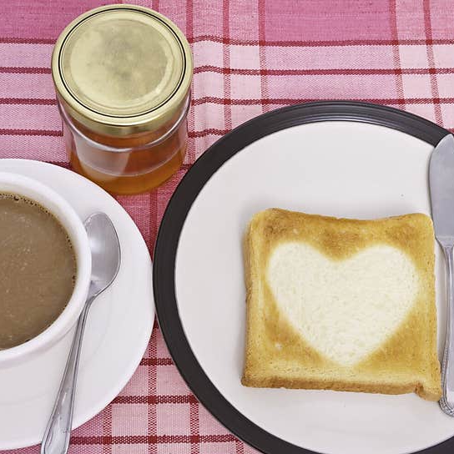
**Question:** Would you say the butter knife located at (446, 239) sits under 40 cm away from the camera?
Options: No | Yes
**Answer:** No

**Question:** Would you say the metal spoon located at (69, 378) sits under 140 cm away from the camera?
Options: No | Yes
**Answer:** Yes

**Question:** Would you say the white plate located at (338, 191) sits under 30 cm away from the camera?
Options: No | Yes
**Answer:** No

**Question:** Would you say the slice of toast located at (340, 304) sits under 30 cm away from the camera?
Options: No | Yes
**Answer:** No

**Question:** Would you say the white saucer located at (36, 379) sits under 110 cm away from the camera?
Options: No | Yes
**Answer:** Yes

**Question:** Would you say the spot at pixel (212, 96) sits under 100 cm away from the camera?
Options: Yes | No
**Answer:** Yes

